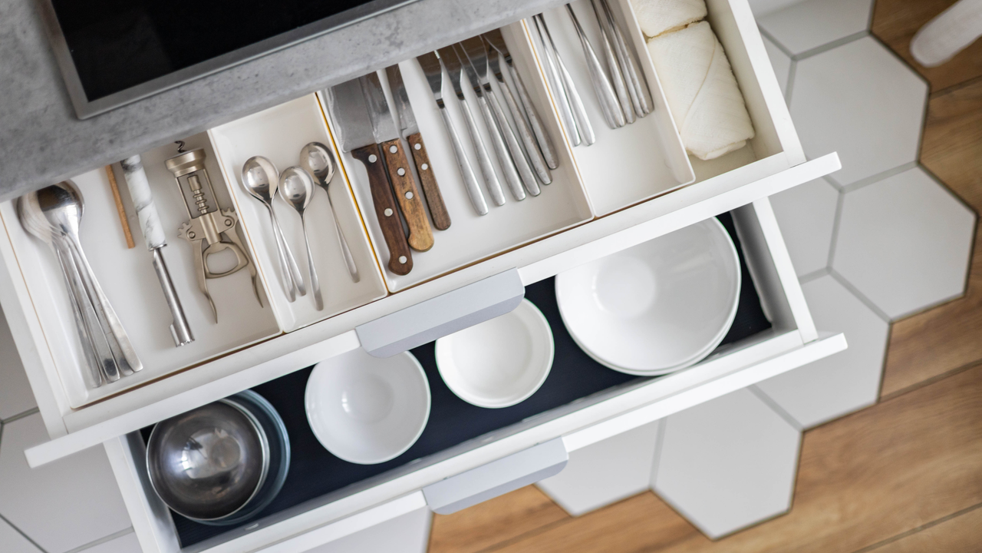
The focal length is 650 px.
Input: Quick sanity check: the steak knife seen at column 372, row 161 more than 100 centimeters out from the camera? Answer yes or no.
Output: no
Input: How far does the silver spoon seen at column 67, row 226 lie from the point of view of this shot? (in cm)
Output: 60.2
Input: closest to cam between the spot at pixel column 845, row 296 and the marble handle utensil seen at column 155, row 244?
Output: marble handle utensil seen at column 155, row 244
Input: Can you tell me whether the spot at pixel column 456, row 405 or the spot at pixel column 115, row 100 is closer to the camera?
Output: spot at pixel column 115, row 100
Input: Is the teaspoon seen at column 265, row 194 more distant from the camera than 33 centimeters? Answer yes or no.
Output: yes
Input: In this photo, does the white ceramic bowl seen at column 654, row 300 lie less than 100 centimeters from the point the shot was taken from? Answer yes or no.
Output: yes
